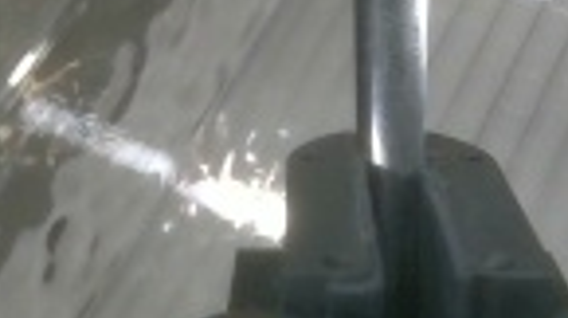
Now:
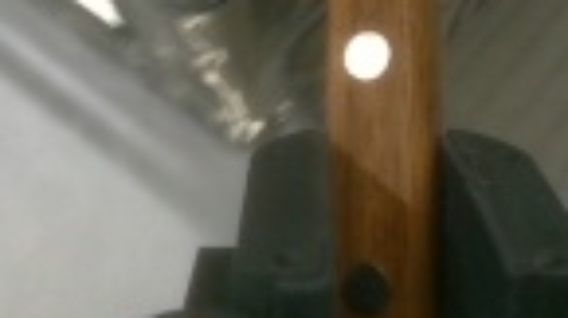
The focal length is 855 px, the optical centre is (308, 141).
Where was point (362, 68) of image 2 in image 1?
moved
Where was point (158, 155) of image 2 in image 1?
out of view
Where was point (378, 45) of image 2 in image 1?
moved
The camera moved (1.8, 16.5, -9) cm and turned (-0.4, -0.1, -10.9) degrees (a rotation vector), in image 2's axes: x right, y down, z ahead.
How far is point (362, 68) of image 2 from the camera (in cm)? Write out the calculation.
In image 1: it moved, so can't triangulate
Depth: about 8.6 cm
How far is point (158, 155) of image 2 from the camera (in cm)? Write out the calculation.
In image 1: out of view, so can't triangulate
Depth: about 24.7 cm
